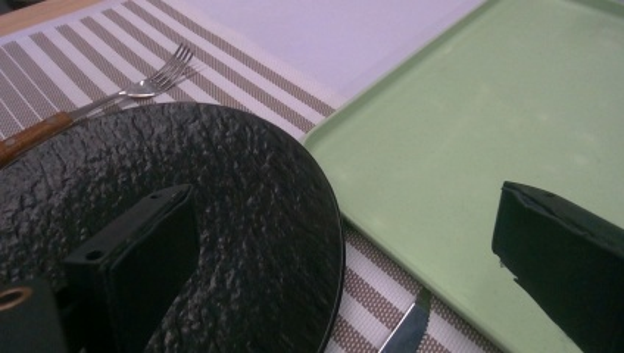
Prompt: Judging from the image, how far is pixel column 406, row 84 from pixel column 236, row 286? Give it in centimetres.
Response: ~20.2 cm.

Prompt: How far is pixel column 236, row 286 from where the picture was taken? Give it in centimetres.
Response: ~16.0 cm.

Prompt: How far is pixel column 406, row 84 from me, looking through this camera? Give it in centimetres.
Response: ~26.2 cm.

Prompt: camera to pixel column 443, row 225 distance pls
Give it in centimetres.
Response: ~19.0 cm.

